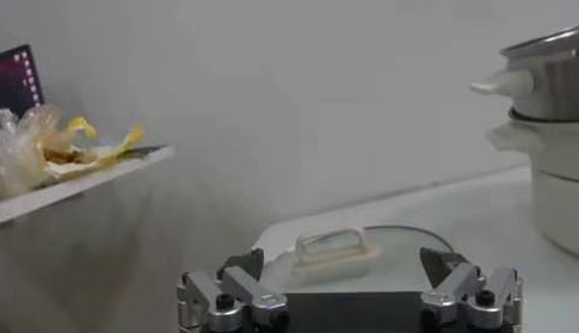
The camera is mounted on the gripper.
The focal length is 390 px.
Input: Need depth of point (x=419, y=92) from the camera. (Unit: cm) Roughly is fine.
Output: 69 centimeters
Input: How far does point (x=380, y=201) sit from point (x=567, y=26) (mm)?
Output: 436 millimeters
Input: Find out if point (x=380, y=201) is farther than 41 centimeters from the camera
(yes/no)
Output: yes
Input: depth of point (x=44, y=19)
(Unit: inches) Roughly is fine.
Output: 33 inches
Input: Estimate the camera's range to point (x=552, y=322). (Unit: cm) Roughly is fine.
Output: 31 centimeters
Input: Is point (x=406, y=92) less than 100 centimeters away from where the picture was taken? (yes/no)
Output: yes
